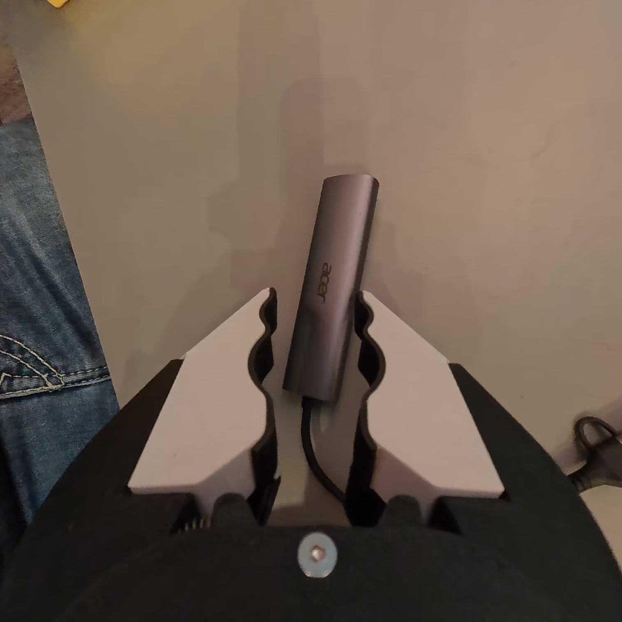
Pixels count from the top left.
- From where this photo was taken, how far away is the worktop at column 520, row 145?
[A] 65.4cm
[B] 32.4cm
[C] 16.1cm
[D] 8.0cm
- C
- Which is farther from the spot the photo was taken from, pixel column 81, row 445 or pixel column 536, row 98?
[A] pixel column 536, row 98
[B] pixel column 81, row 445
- B
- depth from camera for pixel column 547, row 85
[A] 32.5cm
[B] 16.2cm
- B
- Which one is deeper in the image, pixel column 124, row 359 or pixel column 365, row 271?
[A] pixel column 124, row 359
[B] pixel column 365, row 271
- A
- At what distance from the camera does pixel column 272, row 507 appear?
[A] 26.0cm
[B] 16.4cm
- B
